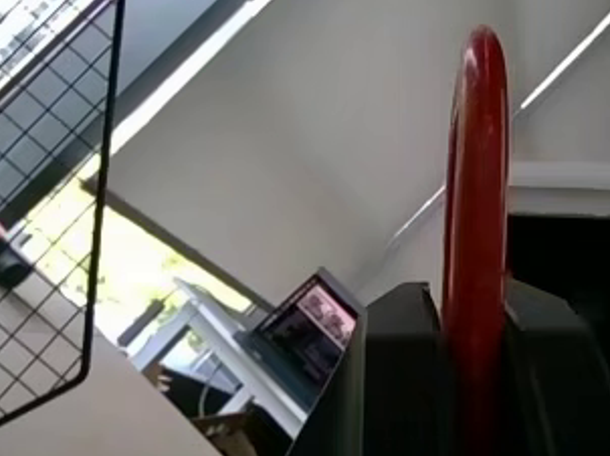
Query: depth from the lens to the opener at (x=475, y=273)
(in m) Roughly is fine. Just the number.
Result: 0.08
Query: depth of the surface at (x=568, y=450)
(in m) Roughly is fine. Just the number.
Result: 0.06
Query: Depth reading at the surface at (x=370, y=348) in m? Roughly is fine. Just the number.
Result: 0.07
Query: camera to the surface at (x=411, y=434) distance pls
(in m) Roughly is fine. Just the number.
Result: 0.06
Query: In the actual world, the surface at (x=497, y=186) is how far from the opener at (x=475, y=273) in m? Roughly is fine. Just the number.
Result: 0.01
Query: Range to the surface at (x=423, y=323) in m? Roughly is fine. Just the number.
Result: 0.07
